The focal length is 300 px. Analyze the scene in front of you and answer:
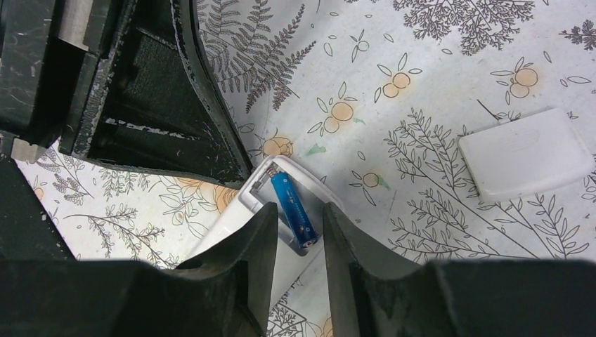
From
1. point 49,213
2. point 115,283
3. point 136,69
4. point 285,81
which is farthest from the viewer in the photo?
point 49,213

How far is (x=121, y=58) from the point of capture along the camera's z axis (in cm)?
11.2

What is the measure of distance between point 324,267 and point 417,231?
0.05 m

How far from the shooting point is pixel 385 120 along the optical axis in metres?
0.17

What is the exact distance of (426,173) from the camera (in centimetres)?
15.9

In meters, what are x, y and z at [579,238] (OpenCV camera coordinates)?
(0.127, 0.030, 0.137)

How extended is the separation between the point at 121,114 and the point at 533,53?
200mm

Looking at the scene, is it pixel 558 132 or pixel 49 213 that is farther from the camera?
pixel 49 213

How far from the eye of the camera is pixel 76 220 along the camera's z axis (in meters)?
0.22

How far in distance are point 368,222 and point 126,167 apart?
12.3 cm

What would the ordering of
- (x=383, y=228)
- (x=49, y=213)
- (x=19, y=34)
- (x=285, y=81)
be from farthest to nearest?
(x=49, y=213)
(x=285, y=81)
(x=383, y=228)
(x=19, y=34)

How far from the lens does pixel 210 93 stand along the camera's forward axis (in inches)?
5.55

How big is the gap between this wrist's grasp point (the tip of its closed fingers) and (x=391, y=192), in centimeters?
5.1

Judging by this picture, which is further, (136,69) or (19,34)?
(136,69)

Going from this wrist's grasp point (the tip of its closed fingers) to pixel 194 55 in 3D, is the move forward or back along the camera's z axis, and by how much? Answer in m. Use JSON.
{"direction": "back", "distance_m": 0.022}

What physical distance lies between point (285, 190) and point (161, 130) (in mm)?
66

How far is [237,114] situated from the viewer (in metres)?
0.19

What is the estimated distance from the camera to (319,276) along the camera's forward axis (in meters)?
0.17

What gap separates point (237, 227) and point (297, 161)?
0.05m

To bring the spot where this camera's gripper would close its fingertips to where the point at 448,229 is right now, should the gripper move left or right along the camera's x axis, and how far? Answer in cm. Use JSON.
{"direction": "right", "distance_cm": 7.5}

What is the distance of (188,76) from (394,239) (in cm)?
12.6

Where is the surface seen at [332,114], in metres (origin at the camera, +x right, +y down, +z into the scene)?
(0.018, -0.034, 0.178)

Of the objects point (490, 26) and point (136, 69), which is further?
point (490, 26)

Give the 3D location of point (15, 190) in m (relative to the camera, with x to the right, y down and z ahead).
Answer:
(-0.224, 0.015, 0.236)

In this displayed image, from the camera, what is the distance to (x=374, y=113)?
0.560ft

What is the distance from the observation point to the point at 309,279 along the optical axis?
16.6 cm

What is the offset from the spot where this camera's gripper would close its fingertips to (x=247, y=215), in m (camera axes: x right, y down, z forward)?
(-0.028, 0.005, 0.016)
